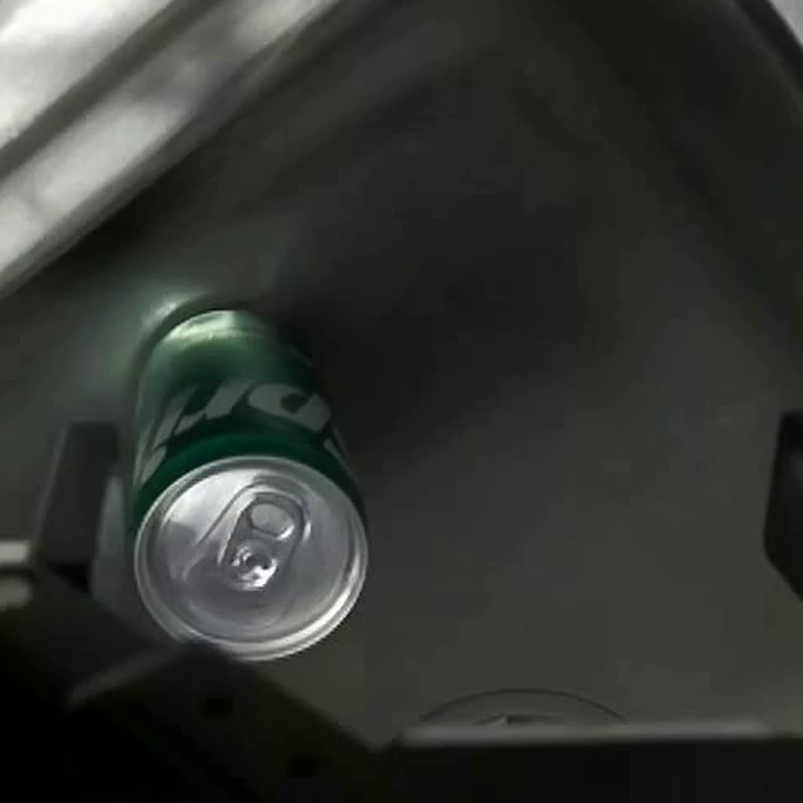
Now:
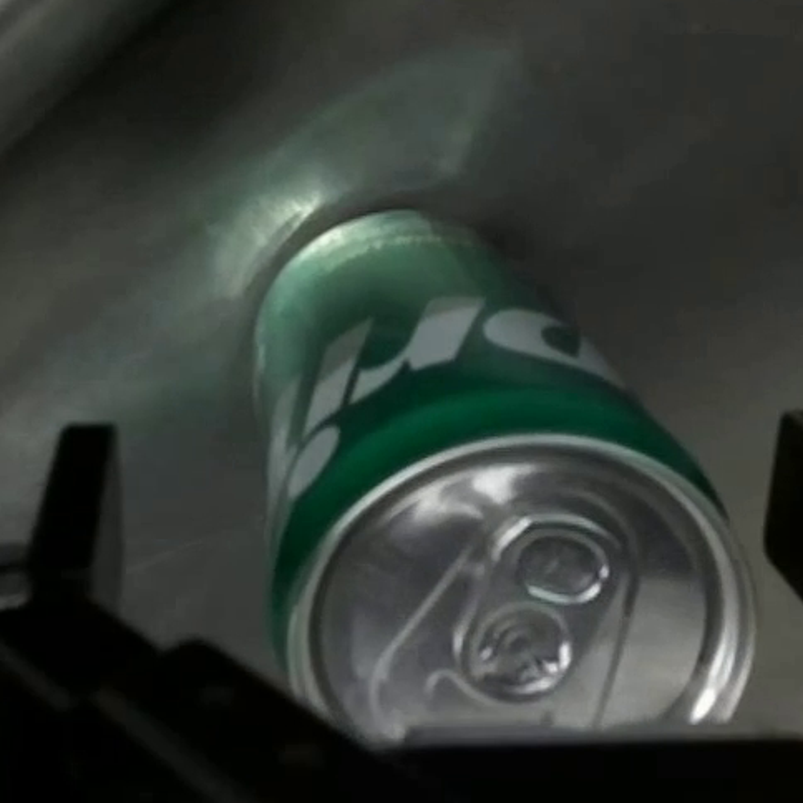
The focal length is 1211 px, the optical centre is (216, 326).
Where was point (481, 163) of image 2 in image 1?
[283, 282]
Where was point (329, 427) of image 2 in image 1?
[163, 446]
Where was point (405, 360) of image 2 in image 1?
[204, 413]
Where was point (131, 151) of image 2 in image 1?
[68, 270]
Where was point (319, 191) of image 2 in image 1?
[184, 295]
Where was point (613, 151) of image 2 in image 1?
[363, 278]
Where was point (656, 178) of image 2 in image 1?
[390, 294]
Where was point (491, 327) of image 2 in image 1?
[253, 396]
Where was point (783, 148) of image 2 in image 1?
[466, 279]
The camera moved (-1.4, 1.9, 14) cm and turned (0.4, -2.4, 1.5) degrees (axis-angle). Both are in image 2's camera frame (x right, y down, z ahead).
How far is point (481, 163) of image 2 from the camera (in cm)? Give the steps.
Same point in image 1: (283, 282)
Lens distortion: small
Corrected for the turn = (283, 282) rotated by (-0.4, 2.4, -1.5) degrees = (333, 288)
Shift in x = 333 - 481 = -148 px
Pixels from centre = 333 - 216 = 117 px
Depth = (focal length * move right - pixels from centre * move ahead) / shift = (1211 * (-1.4) - 117 * 14) / (-148) = (-1695.4 - 1638) / (-148) = -3333.4 / (-148) = 22.5 cm
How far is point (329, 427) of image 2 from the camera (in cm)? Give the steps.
Same point in image 1: (163, 446)
Lens distortion: small
Corrected for the turn = (163, 446) rotated by (-0.4, 2.4, -1.5) degrees = (217, 455)
Shift in x = 217 - 329 = -112 px
Pixels from centre = 217 - 216 = 1 px
Depth = (focal length * move right - pixels from centre * move ahead) / shift = (1211 * (-1.4) - 1 * 14) / (-112) = (-1695.4 - 14) / (-112) = -1709.4 / (-112) = 15.3 cm
